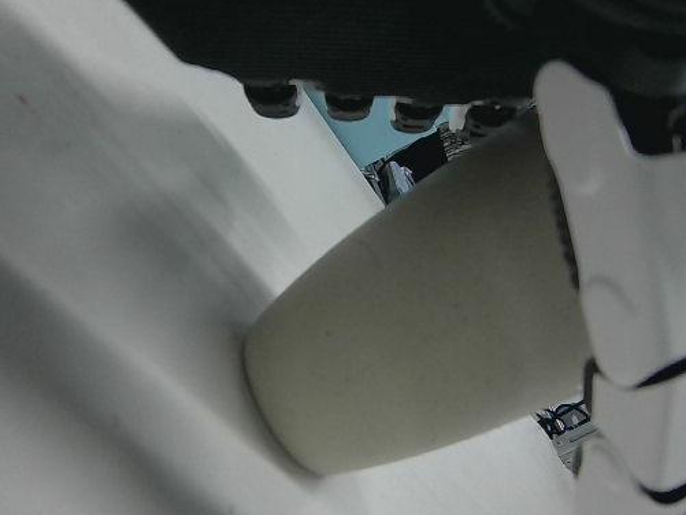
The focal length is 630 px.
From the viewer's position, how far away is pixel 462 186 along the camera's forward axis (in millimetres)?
158

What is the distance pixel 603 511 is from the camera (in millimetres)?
116

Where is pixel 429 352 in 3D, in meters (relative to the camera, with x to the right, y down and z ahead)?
(0.021, 0.023, 0.155)

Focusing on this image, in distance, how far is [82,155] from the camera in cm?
16.9

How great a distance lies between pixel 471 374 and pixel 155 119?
5.70 inches

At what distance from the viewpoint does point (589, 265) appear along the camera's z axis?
86 mm

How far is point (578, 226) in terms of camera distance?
0.278ft

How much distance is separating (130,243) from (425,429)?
0.091 m

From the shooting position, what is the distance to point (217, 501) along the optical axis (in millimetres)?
140

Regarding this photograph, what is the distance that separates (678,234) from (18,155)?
0.133 metres

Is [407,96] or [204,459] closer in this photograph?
[407,96]

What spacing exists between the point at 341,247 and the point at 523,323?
0.186ft

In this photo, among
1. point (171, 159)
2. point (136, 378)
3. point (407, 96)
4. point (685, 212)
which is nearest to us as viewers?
point (685, 212)

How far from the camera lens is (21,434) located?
0.104 metres

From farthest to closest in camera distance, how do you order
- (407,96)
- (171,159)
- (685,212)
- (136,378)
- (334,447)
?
(171,159) > (334,447) > (136,378) > (407,96) > (685,212)

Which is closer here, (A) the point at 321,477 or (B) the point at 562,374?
(B) the point at 562,374

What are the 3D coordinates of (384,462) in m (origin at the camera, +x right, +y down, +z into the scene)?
(0.012, 0.057, 0.177)

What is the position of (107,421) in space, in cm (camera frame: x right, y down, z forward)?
(-4.6, 3.2, 12.3)

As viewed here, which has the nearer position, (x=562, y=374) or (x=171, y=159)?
(x=562, y=374)

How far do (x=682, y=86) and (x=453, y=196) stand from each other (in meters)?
0.088

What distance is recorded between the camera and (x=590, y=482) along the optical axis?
4.57 inches

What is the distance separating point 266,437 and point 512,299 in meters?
0.078

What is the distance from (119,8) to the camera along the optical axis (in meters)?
0.256
